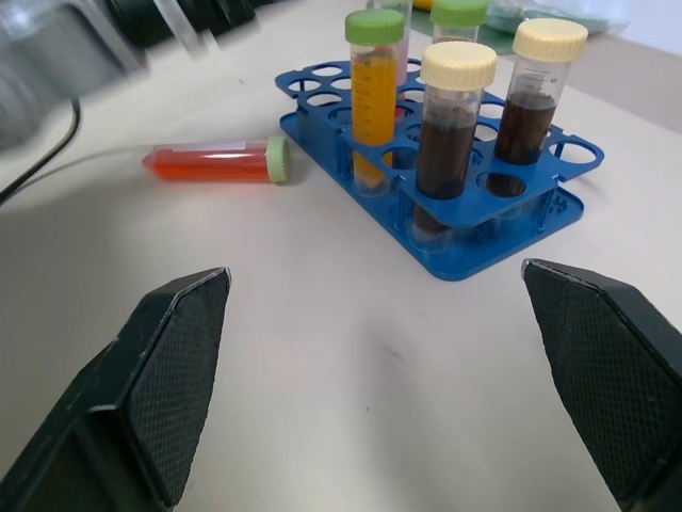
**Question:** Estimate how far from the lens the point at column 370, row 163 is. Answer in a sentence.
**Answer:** Along the camera's viewing axis, the point at column 370, row 163 is 28.8 cm out.

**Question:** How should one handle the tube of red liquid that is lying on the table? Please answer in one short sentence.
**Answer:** Grip it gently around the middle and make sure its cap is secure before lifting it.

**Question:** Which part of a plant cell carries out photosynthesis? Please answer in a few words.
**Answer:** The chloroplast

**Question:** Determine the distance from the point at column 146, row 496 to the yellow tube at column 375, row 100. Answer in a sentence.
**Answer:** The straight-line distance between the point at column 146, row 496 and the yellow tube at column 375, row 100 is 25.4 cm.

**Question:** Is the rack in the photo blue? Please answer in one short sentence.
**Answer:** Yes, the rack is blue.

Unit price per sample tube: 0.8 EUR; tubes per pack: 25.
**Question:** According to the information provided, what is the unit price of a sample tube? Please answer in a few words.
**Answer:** 0.8 EUR per tube

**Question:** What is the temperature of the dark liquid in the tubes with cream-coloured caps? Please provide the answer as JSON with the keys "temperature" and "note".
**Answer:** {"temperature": null, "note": "The temperature of the liquid cannot be determined from the photo."}

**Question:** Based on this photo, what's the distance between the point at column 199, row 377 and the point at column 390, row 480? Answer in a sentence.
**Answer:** Taking depth into account, the point at column 199, row 377 and the point at column 390, row 480 are 11.7 cm apart.

